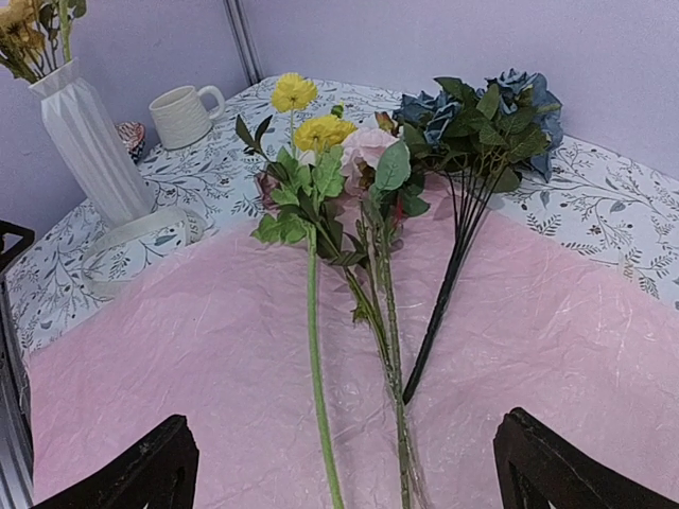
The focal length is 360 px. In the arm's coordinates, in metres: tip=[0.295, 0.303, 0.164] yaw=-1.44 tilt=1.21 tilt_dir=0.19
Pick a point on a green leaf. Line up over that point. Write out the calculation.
Green leaf: at (393, 172)
Where the gripper would land: (382, 490)
Offset right in the picture ≈ 0.036 m
Offset up in the picture ≈ 0.264 m
Picture right, in the arm's axes = (cos(yaw), sin(yaw)) = (cos(-1.44), sin(-1.44)) = (0.130, -0.991)
Picture up, in the arm's axes = (-sin(yaw), cos(yaw)) = (0.991, 0.130)
Move = offset right × picture right + offset up × picture up = 0.036 × (0.130, -0.991) + 0.264 × (0.991, 0.130) = (0.266, -0.001) m
New position = tip + move = (0.295, 0.303) + (0.266, -0.001) = (0.561, 0.302) m
Distance to move = √(0.266² + (-0.001)²) = 0.266 m
Lined up before moving (within 0.02 m)? 0.266 ≥ 0.02, so no
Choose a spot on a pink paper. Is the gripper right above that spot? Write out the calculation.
Pink paper: at (547, 334)
Where the gripper would land: (382, 490)
Offset right in the picture ≈ 0.141 m
Offset up in the picture ≈ 0.098 m
Picture right, in the arm's axes = (cos(yaw), sin(yaw)) = (cos(-1.44), sin(-1.44)) = (0.130, -0.991)
Picture up, in the arm's axes = (-sin(yaw), cos(yaw)) = (0.991, 0.130)
Move = offset right × picture right + offset up × picture up = 0.141 × (0.130, -0.991) + 0.098 × (0.991, 0.130) = (0.115, -0.127) m
New position = tip + move = (0.295, 0.303) + (0.115, -0.127) = (0.410, 0.176) m
Distance to move = √(0.115² + (-0.127)²) = 0.171 m
Lined up (within 0.02 m)? 0.171 ≥ 0.02, so no
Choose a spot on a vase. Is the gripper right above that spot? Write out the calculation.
Vase: at (79, 124)
Where the gripper would land: (382, 490)
Offset right in the picture ≈ -0.302 m
Offset up in the picture ≈ 0.310 m
Picture right, in the arm's axes = (cos(yaw), sin(yaw)) = (cos(-1.44), sin(-1.44)) = (0.130, -0.991)
Picture up, in the arm's axes = (-sin(yaw), cos(yaw)) = (0.991, 0.130)
Move = offset right × picture right + offset up × picture up = -0.302 × (0.130, -0.991) + 0.310 × (0.991, 0.130) = (0.268, 0.340) m
New position = tip + move = (0.295, 0.303) + (0.268, 0.340) = (0.563, 0.643) m
Distance to move = √(0.268² + 0.340²) = 0.433 m
Lined up (within 0.02 m)? 0.433 ≥ 0.02, so no
